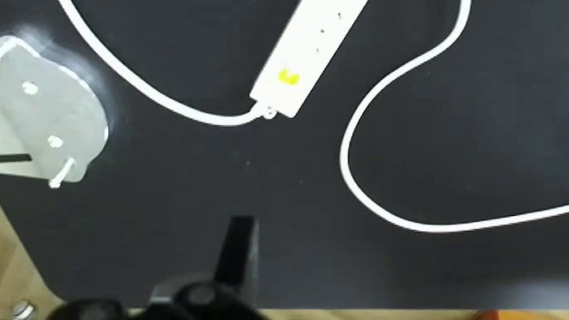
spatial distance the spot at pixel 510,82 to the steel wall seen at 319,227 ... not in frame
